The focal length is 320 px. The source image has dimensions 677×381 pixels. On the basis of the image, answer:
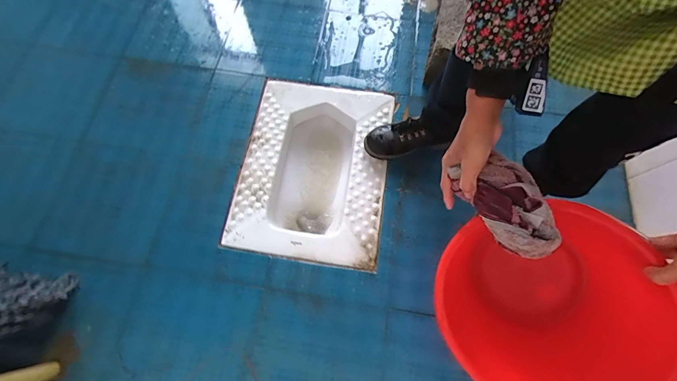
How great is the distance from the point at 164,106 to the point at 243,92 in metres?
0.229

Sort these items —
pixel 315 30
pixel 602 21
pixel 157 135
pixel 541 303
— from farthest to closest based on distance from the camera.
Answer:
pixel 315 30 → pixel 157 135 → pixel 541 303 → pixel 602 21

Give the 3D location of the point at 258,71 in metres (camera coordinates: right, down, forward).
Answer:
(-0.238, -0.354, 0.965)

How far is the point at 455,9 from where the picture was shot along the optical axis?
0.856 metres

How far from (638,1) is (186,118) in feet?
3.070

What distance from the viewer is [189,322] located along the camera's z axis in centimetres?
74.0

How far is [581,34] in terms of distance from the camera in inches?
17.91

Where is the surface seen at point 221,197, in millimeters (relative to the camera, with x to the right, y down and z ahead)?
(-302, 18, 831)

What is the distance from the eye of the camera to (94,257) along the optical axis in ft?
2.589

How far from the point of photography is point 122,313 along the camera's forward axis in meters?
0.738

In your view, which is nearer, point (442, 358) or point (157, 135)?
point (442, 358)

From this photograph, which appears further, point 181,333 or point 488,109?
point 181,333

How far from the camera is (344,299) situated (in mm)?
750

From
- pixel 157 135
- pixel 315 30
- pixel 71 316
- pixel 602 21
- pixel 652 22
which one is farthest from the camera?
pixel 315 30

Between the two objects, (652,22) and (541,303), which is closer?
(652,22)

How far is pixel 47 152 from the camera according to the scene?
94.0cm

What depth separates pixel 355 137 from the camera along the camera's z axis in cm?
90.0

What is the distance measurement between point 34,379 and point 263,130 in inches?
28.29

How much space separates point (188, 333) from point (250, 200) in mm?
335

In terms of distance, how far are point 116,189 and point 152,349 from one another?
40.3cm

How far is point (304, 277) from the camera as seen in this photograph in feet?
2.521

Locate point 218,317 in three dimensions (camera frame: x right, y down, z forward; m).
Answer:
(-0.276, 0.292, 0.745)

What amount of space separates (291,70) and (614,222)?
32.88 inches
